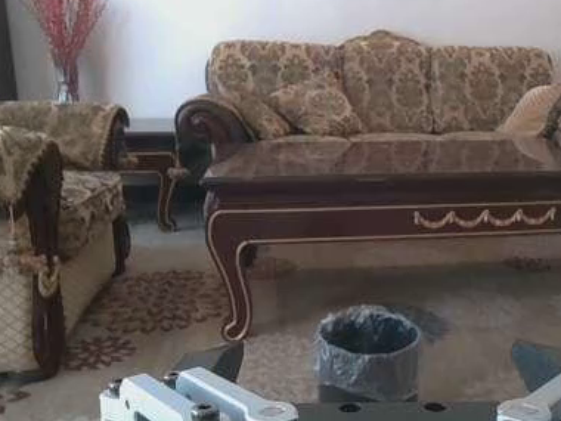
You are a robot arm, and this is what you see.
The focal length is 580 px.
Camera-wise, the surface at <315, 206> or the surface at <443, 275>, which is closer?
surface at <315, 206>

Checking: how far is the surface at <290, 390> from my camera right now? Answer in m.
1.49

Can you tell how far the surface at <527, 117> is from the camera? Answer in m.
3.07

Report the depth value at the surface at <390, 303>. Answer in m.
2.02

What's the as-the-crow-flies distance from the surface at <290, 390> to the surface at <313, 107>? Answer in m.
1.92

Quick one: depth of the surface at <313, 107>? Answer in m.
3.12

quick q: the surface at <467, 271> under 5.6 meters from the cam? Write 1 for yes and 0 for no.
1

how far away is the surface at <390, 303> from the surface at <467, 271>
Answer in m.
0.49

